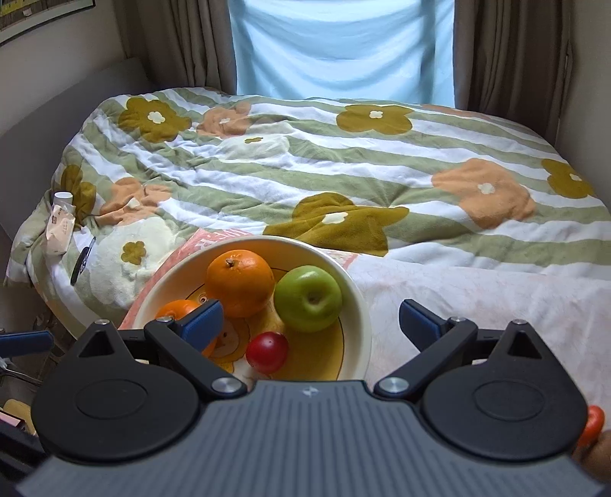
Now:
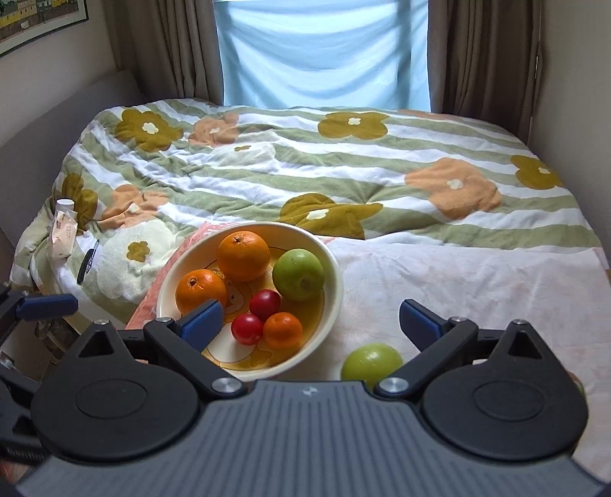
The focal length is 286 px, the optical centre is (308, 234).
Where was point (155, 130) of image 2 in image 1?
[162, 120]
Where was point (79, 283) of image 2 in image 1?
[72, 284]
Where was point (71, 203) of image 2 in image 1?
[70, 196]
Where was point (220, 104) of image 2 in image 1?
[233, 93]
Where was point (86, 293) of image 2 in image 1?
[79, 295]
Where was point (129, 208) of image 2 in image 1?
[128, 204]
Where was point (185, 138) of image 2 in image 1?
[193, 128]
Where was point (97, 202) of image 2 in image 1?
[96, 196]
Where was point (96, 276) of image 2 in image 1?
[88, 278]
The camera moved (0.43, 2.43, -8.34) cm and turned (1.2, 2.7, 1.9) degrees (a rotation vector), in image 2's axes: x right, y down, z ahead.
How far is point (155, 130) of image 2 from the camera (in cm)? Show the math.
In image 1: (162, 120)
Lens distortion: too large to triangulate
Estimated depth ≈ 104.6 cm
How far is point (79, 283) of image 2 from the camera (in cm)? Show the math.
In image 1: (72, 284)
Lens distortion: too large to triangulate
Estimated depth ≈ 59.6 cm
